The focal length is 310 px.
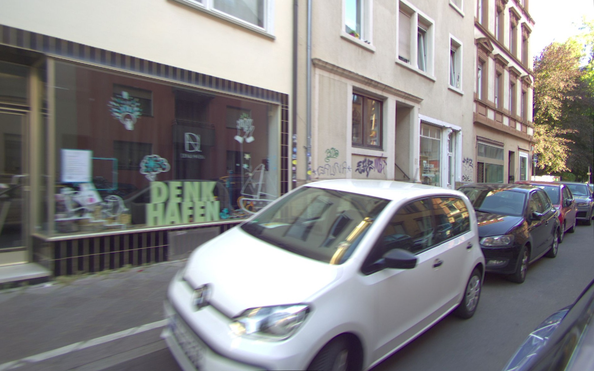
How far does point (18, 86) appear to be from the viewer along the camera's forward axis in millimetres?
6613

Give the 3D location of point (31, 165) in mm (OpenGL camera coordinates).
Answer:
(-3697, 230, -4342)

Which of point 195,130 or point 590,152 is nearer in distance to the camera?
point 195,130

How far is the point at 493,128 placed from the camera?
15.1m

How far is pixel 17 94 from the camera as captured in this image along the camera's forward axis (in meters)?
7.04

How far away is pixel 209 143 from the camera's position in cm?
607

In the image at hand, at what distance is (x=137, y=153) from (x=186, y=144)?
0.80 metres

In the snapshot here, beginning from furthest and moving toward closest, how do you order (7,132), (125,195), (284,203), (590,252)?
(7,132)
(590,252)
(125,195)
(284,203)

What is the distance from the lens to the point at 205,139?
6.10 m

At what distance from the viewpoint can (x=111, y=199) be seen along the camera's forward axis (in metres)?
4.86

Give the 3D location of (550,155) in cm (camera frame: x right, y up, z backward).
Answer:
(2542, 254, -3030)

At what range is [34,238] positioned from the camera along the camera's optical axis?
14.3ft

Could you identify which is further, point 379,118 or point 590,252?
point 379,118

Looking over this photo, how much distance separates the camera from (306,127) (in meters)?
7.04

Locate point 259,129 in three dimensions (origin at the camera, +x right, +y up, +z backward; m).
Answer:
(-0.86, 1.29, -7.86)

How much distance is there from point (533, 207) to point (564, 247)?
10.4 feet

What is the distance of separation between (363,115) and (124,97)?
6092mm

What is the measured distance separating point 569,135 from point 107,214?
4252 cm

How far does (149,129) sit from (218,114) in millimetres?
1599

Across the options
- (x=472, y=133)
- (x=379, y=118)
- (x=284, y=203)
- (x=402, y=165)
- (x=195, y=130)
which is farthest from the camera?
(x=472, y=133)

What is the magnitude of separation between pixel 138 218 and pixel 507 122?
60.0 feet

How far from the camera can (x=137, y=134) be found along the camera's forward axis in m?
5.20
